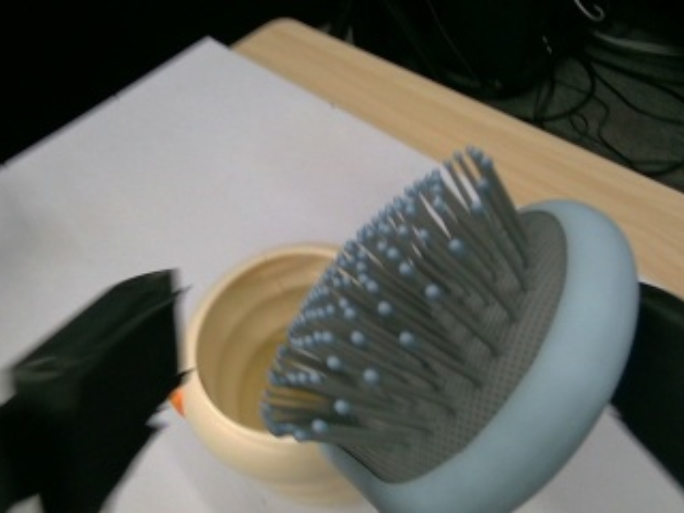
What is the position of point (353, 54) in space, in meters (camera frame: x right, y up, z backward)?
(0.013, 0.215, -0.493)

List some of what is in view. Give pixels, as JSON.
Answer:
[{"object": "cream ringed cup", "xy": [257, 394]}]

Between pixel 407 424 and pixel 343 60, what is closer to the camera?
pixel 407 424

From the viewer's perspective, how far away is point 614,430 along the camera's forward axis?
237mm

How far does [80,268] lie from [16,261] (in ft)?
0.203

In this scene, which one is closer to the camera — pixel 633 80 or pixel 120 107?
pixel 120 107

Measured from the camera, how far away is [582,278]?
0.210 feet

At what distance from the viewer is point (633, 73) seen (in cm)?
138.3

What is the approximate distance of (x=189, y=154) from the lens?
0.408m

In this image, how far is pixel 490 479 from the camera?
0.066 m

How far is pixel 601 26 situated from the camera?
1439 mm

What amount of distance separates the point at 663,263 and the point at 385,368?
1.000 ft

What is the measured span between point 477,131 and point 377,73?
13.0 cm

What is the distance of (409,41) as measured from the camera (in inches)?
52.27

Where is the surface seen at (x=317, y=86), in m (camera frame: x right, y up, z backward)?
(-0.025, 0.172, -0.470)

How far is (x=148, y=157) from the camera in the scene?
16.30 inches

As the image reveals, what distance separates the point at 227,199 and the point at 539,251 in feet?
1.064

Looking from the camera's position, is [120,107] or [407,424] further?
[120,107]
